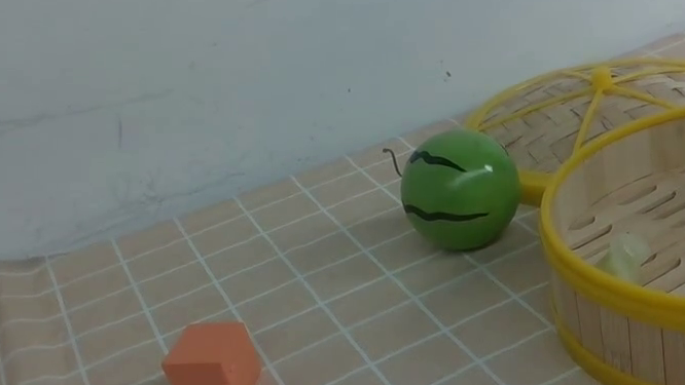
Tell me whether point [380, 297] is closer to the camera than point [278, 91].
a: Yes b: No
a
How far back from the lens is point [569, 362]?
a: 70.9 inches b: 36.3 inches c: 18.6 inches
c
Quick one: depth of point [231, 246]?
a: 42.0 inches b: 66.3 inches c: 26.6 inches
c
